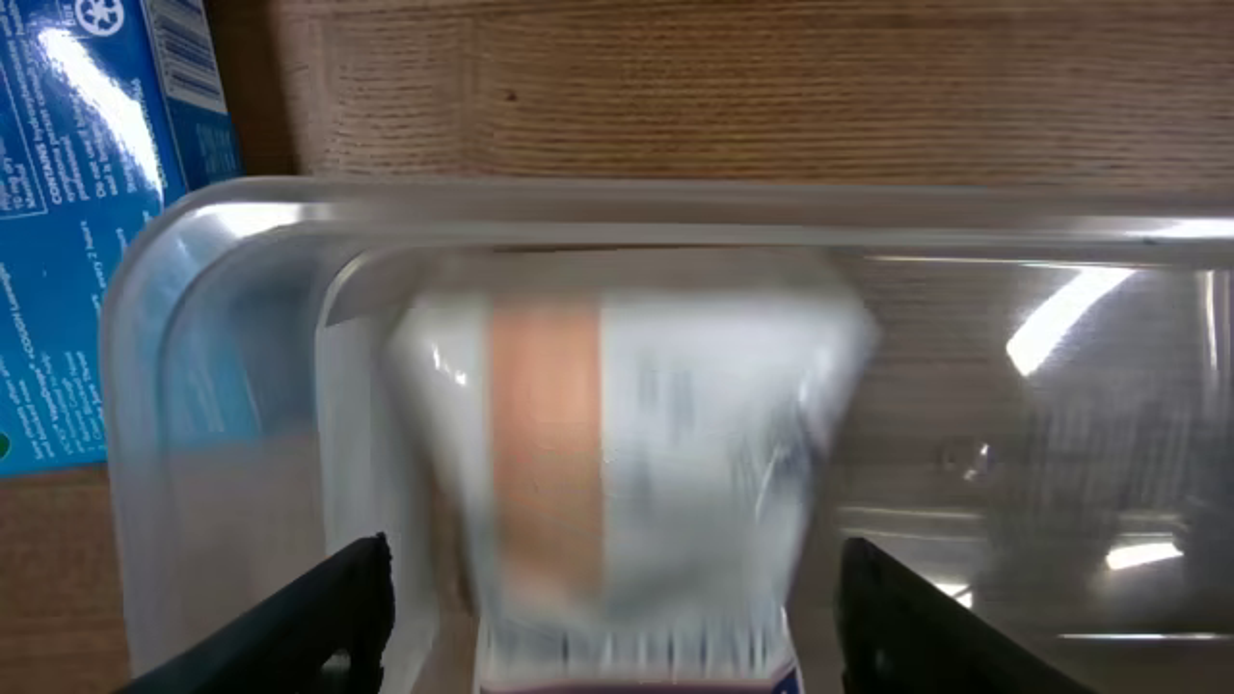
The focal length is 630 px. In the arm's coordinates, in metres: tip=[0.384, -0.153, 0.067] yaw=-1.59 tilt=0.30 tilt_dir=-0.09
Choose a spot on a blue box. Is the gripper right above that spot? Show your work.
Blue box: pixel (118, 137)
Where the gripper would land: (610, 425)
Offset right in the picture ≈ -0.101 m
Offset up in the picture ≈ 0.069 m
Picture right, in the arm's axes = (cos(yaw), sin(yaw)) = (cos(-1.59), sin(-1.59)) = (-0.019, -1.000)
Picture up, in the arm's axes = (-sin(yaw), cos(yaw)) = (1.000, -0.019)
Move = offset right × picture right + offset up × picture up = -0.101 × (-0.019, -1.000) + 0.069 × (1.000, -0.019) = (0.071, 0.100) m
New position = tip + move = (0.384, -0.153) + (0.071, 0.100) = (0.455, -0.053) m
Distance to move = √(0.071² + 0.100²) = 0.123 m
Lined up (within 0.02 m)? 0.123 ≥ 0.02, so no
